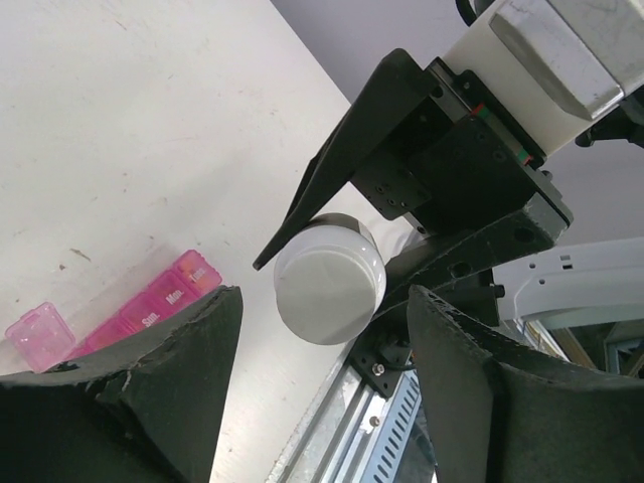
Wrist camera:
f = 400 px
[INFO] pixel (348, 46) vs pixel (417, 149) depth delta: 45.0 cm
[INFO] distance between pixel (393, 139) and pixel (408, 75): 4.7 cm
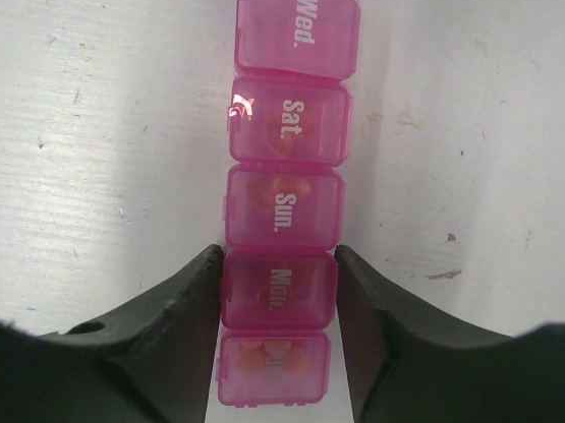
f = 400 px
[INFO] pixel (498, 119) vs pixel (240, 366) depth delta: 2.4 cm
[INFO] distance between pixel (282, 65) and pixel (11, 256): 11.7 cm
